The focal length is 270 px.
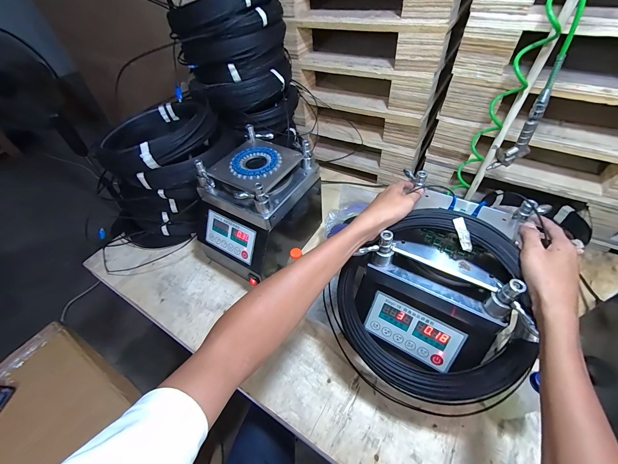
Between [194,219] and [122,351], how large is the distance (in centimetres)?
108.8

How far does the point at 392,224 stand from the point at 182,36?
76.8 centimetres

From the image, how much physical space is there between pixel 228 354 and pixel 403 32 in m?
0.866

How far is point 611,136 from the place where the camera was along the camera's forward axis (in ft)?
2.225

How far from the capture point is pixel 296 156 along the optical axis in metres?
0.634

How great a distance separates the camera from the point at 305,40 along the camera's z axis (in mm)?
933

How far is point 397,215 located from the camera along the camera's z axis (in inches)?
15.98

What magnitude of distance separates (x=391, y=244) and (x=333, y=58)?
0.763 m

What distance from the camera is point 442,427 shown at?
0.488 meters

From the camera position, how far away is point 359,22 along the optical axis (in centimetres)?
75.6

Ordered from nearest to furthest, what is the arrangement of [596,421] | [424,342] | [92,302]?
[596,421] → [424,342] → [92,302]

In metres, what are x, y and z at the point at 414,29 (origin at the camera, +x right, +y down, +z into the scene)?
(0.281, -0.535, 0.702)

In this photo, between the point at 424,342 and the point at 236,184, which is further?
the point at 236,184

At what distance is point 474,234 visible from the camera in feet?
1.235

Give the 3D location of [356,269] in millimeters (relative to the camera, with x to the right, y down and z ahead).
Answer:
(86, 68, 480)

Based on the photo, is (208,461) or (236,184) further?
(208,461)

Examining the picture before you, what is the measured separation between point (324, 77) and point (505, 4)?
0.593m

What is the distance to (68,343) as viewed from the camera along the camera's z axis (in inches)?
30.57

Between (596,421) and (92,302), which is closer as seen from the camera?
(596,421)

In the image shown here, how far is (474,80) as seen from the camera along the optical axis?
69.9cm

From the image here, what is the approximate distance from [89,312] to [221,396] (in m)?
1.687

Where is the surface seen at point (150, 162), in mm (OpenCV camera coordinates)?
(-365, -160, 610)

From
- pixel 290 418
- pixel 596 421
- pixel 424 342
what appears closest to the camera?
pixel 596 421
